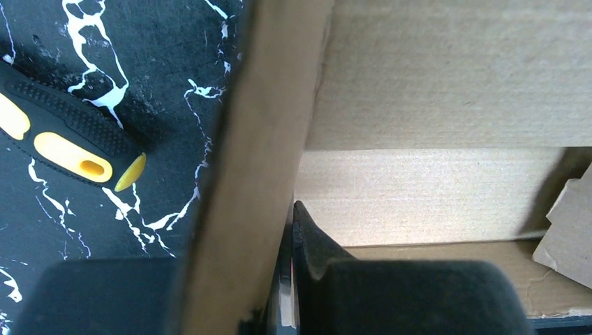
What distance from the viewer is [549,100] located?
13.4 centimetres

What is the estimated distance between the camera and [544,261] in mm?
177

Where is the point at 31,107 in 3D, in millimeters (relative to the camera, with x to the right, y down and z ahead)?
(-98, -24, 113)

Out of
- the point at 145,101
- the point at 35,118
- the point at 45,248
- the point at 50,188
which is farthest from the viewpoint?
the point at 45,248

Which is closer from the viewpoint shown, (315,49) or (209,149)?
(315,49)

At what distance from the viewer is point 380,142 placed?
145 mm

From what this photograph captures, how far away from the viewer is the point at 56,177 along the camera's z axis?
0.513 feet

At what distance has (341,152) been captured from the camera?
0.152 metres

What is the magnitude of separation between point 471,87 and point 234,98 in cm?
10.4

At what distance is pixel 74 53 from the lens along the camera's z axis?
127 millimetres

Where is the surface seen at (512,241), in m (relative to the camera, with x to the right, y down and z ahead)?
(0.143, 0.046, 0.192)

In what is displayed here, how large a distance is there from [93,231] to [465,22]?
0.706 ft

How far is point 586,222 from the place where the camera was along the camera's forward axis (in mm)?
159

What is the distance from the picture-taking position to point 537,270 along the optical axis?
0.178 m

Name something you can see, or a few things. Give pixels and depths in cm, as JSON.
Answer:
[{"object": "table", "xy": [174, 63], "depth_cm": 13.1}, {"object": "black-and-yellow handle", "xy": [70, 139], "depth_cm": 11.7}]

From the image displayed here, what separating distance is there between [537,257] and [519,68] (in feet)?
0.399

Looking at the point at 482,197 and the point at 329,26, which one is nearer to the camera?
the point at 329,26

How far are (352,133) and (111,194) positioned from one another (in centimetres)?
13.2
